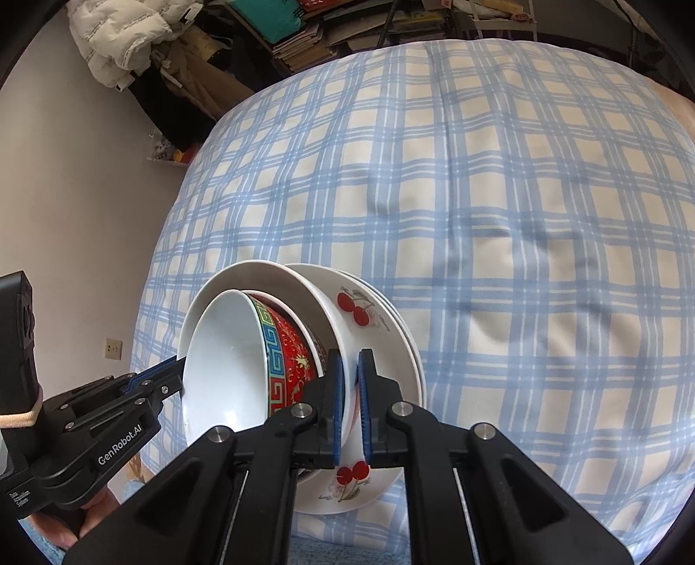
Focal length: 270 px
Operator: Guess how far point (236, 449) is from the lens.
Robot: 63 mm
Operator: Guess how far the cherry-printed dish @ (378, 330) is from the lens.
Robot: 165 mm
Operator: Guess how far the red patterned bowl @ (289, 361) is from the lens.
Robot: 113 mm
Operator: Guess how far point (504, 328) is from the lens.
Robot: 147 mm
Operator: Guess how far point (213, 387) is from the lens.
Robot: 152 mm
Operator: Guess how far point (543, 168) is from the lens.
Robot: 150 mm
